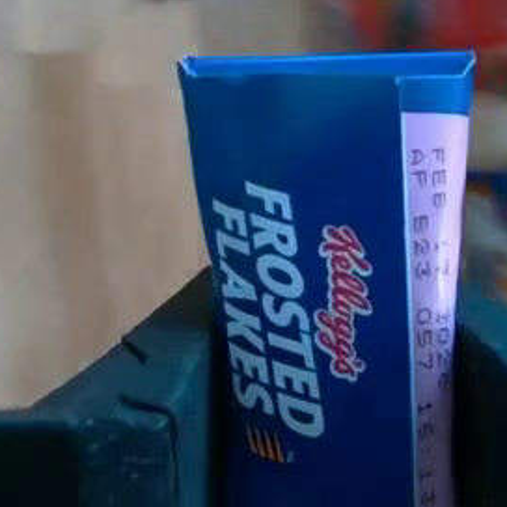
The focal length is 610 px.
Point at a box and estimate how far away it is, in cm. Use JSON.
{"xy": [328, 133], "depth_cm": 6.4}
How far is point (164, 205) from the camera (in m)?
0.364
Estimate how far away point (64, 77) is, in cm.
34.6
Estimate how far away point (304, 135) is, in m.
0.064
